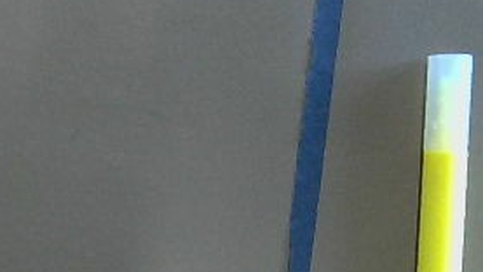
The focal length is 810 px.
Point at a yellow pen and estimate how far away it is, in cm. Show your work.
Position in the image: (447, 68)
Opposite edges: (420, 230), (463, 232)
Size in pixels = √((463 − 420)² + (232 − 230)²) = 43 px
Real size ≈ 1.6 cm
Depth = focal length × real size ÷ size in pixels = 810 × 1.6 ÷ 43 = 30.1 cm
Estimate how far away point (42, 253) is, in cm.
32.8
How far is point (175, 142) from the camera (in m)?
0.32
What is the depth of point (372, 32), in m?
0.30
